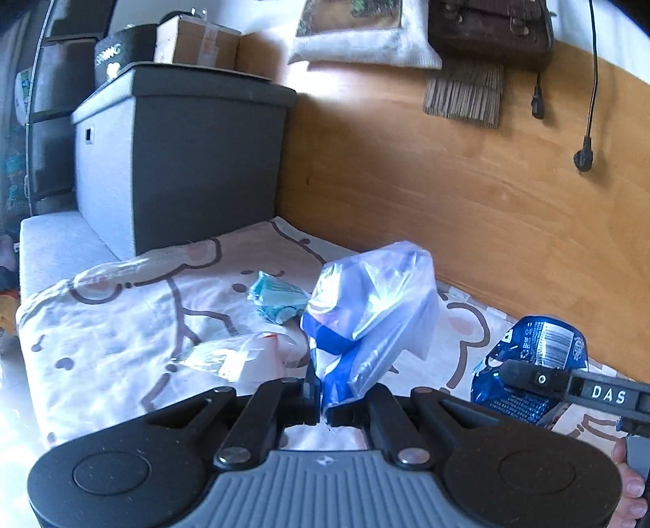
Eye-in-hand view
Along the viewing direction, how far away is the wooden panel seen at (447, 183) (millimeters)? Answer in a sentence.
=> It's roughly 471 millimeters from the lens.
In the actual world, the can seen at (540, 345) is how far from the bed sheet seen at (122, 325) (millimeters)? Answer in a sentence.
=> I get 446 millimeters.
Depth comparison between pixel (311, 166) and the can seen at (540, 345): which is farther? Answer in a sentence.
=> Pixel (311, 166) sits farther back.
